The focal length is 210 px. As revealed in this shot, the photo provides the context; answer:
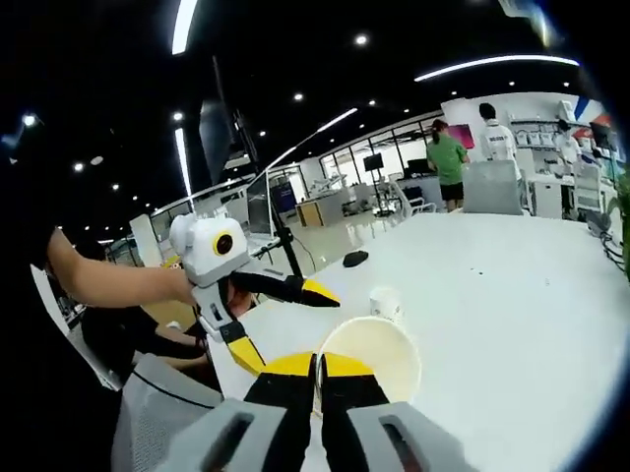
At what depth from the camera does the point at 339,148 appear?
5.484m

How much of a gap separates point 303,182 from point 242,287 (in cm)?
559.4

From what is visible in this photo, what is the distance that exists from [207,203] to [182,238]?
5.768m

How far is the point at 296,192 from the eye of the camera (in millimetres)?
5454

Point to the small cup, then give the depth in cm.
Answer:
(385,302), 32.5 cm

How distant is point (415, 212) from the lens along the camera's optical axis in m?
2.249

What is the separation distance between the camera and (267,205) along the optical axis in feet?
2.319

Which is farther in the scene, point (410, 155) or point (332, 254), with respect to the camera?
point (410, 155)

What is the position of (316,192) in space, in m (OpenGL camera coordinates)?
(0.033, 1.599, -5.377)

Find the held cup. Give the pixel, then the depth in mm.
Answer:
[369,354], 126 mm

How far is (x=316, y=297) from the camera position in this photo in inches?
9.44

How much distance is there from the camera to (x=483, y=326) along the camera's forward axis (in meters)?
0.264

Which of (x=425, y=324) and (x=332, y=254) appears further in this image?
(x=332, y=254)

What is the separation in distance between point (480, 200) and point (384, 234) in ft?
2.945

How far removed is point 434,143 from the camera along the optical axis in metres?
1.830

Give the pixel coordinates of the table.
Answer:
(492,295)

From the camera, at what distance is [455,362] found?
0.233 m

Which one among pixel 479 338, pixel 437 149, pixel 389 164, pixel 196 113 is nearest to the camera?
pixel 479 338

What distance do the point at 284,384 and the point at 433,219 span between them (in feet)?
3.544

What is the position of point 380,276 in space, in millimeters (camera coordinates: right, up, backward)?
(187, -70, -575)
